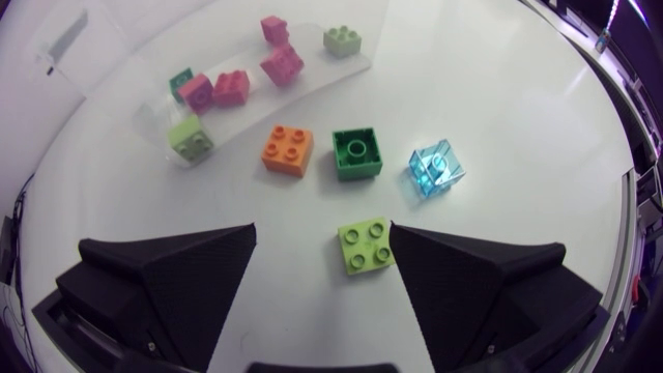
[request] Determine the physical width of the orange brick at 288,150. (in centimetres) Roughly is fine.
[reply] 3
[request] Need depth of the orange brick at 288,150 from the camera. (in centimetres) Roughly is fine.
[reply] 17
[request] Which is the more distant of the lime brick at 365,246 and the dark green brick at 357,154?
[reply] dark green brick
